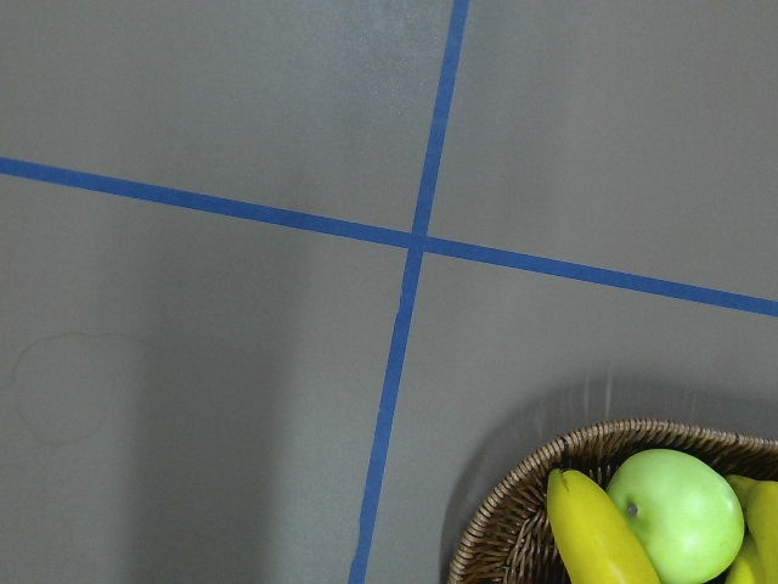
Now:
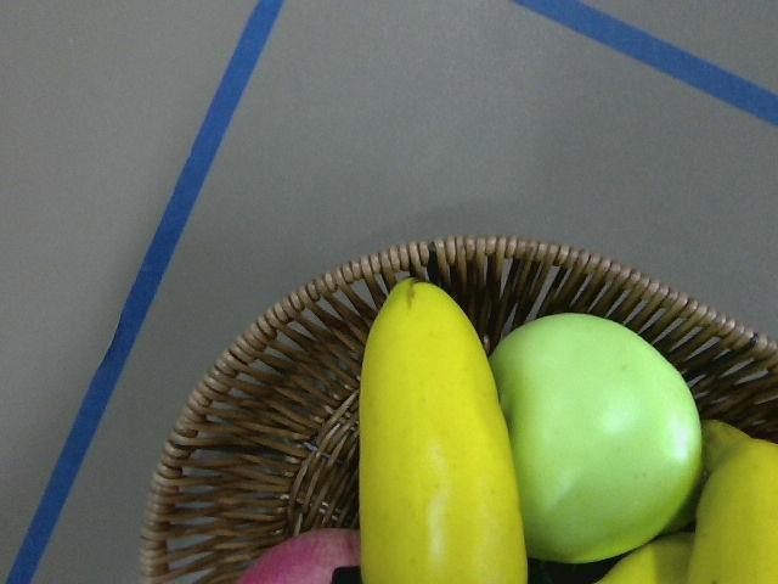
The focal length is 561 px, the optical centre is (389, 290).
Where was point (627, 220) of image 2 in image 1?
[639, 364]
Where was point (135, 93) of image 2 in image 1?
[327, 371]
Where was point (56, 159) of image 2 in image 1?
[285, 427]
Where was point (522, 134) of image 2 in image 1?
[567, 332]
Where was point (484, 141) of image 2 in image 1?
[547, 342]
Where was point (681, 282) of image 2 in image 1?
[678, 390]
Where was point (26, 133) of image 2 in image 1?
[260, 416]
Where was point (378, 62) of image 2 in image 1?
[473, 313]
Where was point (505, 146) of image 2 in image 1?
[559, 341]
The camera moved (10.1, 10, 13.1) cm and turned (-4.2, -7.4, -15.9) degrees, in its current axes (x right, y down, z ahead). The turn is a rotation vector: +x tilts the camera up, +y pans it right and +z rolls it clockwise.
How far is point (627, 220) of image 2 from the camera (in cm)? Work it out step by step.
Same point in image 1: (639, 364)
Lens distortion: small
Corrected for the turn = (639, 364) rotated by (4.2, 7.4, 15.9) degrees = (700, 406)
Parallax in y = 406 - 220 = 186 px
Pixels from centre = 406 - 290 = 116 px
Depth = (focal length * move down - pixels from centre * move ahead) / parallax = (561 * 10 - 116 * 13.1) / 186 = (5610 - 1519.6) / 186 = 4090.4 / 186 = 22.0 cm
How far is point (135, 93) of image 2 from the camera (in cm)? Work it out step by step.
Same point in image 1: (327, 371)
Lens distortion: small
Corrected for the turn = (327, 371) rotated by (4.2, 7.4, 15.9) degrees = (385, 320)
Parallax in x = 385 - 135 = 250 px
Pixels from centre = 385 - 389 = -4 px
Depth = (focal length * move right - pixels from centre * move ahead) / parallax = (561 * 10.1 - (-4) * 13.1) / 250 = (5666.1 - (-52.4)) / 250 = 5718.5 / 250 = 22.9 cm
